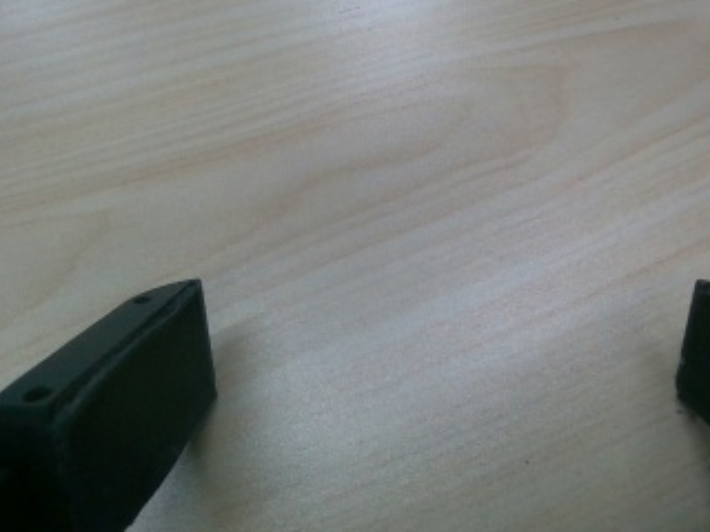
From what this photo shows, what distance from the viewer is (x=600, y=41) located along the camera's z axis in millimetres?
142

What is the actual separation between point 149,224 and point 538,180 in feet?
0.322

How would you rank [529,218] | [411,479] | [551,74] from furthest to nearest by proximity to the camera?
[551,74] → [529,218] → [411,479]

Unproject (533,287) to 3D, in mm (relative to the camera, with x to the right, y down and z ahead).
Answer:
(41, 5, 108)

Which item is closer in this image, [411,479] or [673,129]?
[411,479]

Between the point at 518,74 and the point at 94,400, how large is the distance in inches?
5.23

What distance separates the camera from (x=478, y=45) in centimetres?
14.5

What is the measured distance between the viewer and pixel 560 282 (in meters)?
0.108

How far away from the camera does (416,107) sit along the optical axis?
0.135 metres

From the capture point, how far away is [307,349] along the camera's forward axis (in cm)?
10.6

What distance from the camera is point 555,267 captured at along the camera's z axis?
11.0 centimetres

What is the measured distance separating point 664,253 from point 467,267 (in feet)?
0.157

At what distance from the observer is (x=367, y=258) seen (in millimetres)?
114

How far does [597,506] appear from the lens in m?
0.087

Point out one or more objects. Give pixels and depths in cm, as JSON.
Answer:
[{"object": "counter", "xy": [369, 167], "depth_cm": 12.6}]

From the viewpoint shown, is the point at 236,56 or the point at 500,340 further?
the point at 236,56

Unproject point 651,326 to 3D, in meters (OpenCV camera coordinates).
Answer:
(0.066, 0.014, 0.101)

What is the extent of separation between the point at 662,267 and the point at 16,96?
0.592 feet
